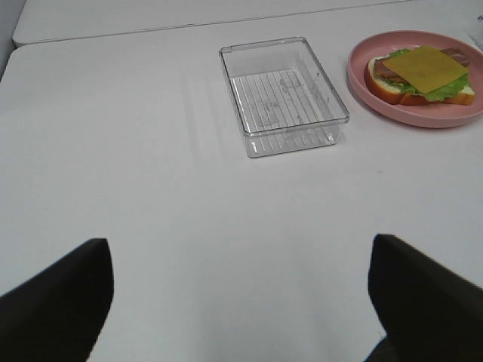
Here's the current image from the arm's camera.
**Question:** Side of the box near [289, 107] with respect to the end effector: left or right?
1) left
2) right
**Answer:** 2) right

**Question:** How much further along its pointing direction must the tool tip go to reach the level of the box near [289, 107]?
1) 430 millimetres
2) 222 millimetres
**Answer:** 1) 430 millimetres

